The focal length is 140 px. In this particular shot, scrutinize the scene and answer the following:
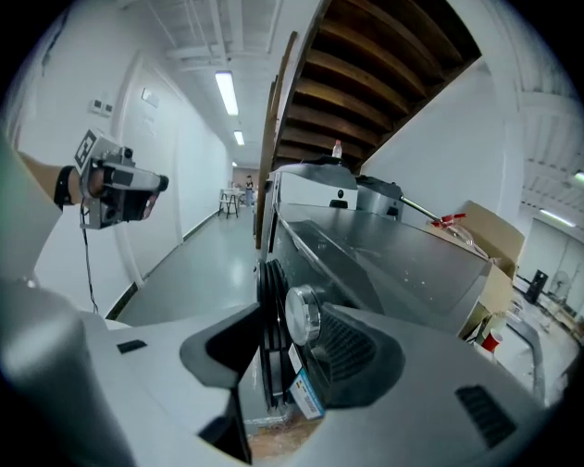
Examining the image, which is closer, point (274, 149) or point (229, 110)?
point (274, 149)

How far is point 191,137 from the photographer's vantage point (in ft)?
5.566

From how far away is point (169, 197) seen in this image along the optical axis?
4.630 feet

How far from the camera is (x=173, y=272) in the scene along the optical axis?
1.216 meters

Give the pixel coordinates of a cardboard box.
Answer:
(488, 238)

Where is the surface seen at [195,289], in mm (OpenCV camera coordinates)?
(-883, 517, 1091)

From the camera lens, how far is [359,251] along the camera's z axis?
0.488 feet

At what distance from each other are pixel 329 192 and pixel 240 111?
2861 mm

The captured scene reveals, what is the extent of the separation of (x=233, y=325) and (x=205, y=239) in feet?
8.204

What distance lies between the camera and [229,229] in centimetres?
280.5

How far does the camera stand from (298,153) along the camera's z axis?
1675 mm

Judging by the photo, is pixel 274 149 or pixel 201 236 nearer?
pixel 274 149

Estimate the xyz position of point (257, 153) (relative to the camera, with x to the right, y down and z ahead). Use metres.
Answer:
(-0.963, -2.266, 3.580)

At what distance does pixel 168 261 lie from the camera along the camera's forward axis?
1.358 m

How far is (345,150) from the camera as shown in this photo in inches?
62.20

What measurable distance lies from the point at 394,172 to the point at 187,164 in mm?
2902

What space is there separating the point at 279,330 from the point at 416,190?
1690 mm

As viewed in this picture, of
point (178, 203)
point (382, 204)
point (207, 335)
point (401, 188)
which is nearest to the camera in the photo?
point (207, 335)
